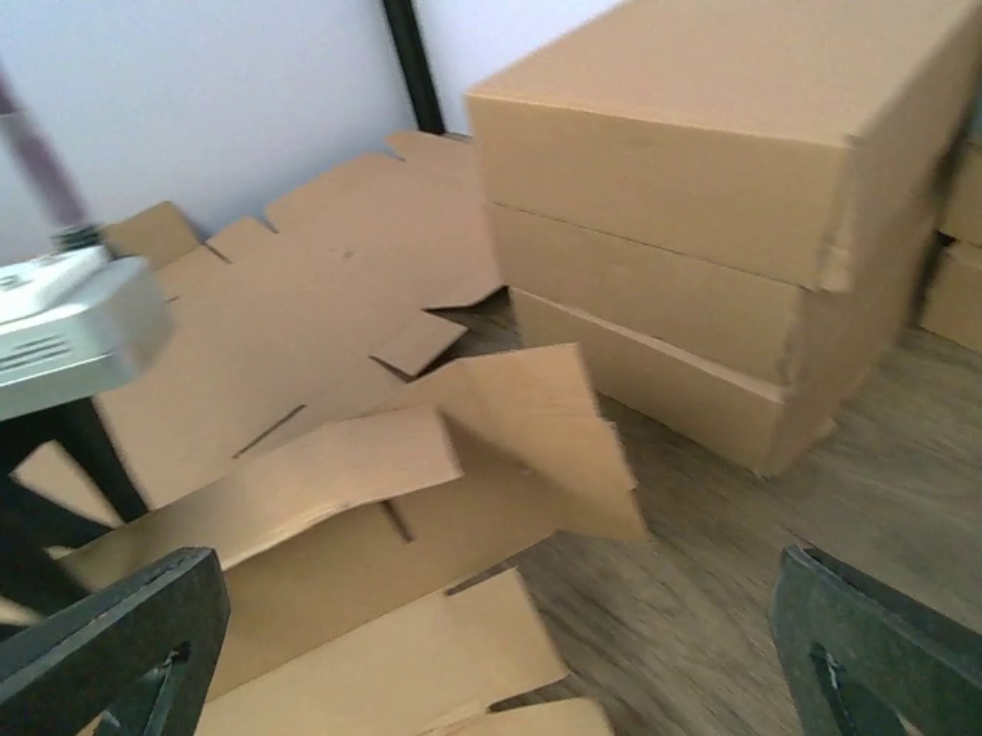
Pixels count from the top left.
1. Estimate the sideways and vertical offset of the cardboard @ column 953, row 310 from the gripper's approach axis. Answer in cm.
Right: 27.0 centimetres, down: 4.6 centimetres
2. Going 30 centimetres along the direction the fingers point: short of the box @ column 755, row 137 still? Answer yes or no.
No
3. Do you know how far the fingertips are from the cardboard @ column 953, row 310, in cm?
38.0 centimetres
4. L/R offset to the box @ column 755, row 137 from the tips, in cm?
Right: 9.2 centimetres
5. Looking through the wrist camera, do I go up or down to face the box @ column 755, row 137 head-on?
Up
